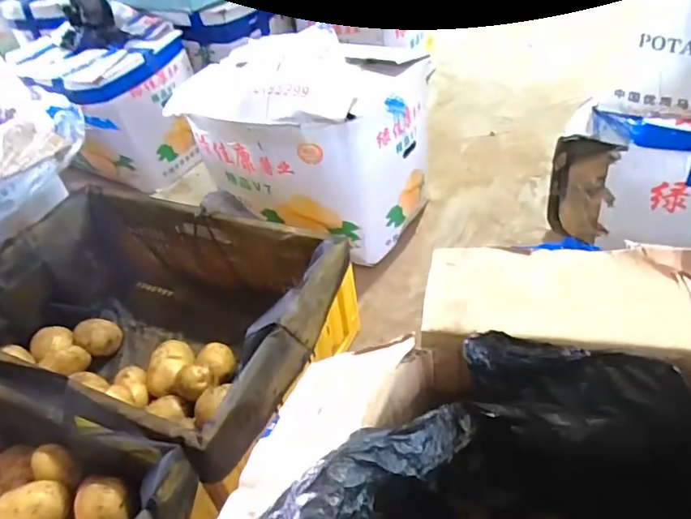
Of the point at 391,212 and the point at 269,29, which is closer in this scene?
the point at 391,212

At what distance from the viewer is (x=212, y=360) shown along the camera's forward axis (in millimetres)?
850

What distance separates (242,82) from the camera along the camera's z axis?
94.9cm

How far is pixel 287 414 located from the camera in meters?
0.52

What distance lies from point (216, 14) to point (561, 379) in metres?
1.29

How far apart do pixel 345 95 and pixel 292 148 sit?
5.26 inches

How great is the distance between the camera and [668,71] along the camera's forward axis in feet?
2.50

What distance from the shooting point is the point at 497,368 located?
0.49 metres

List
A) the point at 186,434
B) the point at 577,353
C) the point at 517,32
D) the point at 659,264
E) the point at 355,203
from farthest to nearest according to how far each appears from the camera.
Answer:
1. the point at 517,32
2. the point at 355,203
3. the point at 186,434
4. the point at 659,264
5. the point at 577,353

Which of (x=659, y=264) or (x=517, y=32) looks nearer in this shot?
(x=659, y=264)

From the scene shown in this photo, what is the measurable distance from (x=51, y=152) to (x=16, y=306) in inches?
11.45

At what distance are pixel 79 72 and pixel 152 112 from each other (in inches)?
6.92

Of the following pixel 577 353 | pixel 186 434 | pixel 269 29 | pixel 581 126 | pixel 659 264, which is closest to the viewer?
pixel 577 353

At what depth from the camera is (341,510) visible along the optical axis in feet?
1.27

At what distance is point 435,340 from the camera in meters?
0.50

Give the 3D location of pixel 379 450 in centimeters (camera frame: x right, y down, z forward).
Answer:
(2.8, 15.8, 42.8)

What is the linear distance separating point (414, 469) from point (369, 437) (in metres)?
0.05

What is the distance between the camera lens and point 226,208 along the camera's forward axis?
0.93 metres

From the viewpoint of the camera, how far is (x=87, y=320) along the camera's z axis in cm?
98.0

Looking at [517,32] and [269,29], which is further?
[517,32]

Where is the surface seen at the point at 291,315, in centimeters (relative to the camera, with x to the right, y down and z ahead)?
(-7.4, 7.6, 71.0)

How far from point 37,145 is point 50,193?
0.478 ft

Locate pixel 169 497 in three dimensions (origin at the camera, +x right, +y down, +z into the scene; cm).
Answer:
(-18.2, 24.7, 53.6)
